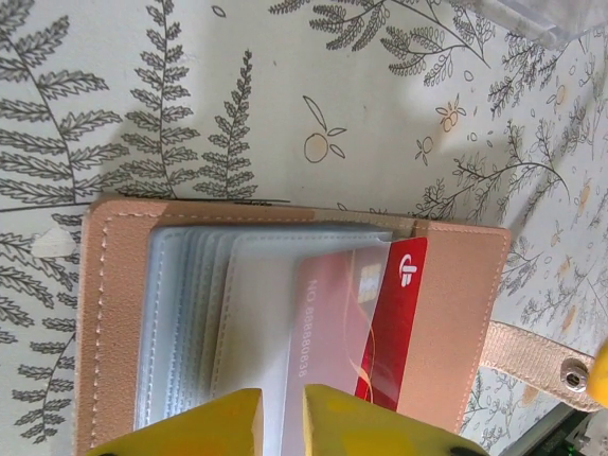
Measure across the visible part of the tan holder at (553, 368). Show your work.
Physical size ≈ 2.0 cm
Opposite edges: (536, 387), (554, 342)
Apparent size = sqrt((554 - 536)^2 + (387 - 342)^2) = 48 px
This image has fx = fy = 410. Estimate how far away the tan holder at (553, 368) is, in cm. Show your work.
Distance from the camera = focal length * physical size / apparent size = 410 * 2.0 / 48 = 17.1 cm
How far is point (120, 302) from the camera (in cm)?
8.2
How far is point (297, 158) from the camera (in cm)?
10.8
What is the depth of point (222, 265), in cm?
8.5
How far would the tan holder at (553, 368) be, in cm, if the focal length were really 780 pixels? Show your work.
Distance from the camera = focal length * physical size / apparent size = 780 * 2.0 / 48 = 32.5 cm
